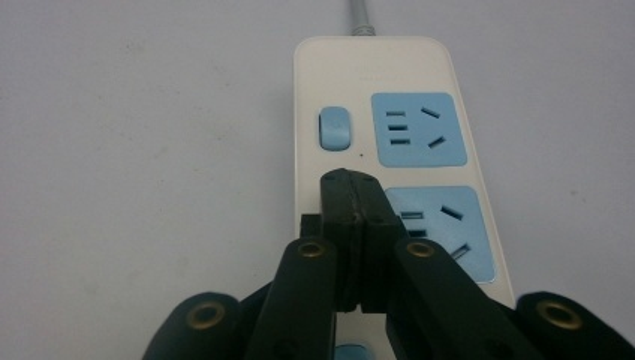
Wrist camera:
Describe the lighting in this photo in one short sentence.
The lighting is dim and fairly even, with a dull grey cast.
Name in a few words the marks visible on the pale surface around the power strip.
Faint dark specks and smudges.
For the spot at pixel (457, 339) and the spot at pixel (165, 185), whose distance to the camera is larger? Use a full sentence.
Depth comparison of the spot at pixel (457, 339) and the spot at pixel (165, 185): the farther is the spot at pixel (165, 185).
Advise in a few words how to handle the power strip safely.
Grip the casing, avoid the socket slots.
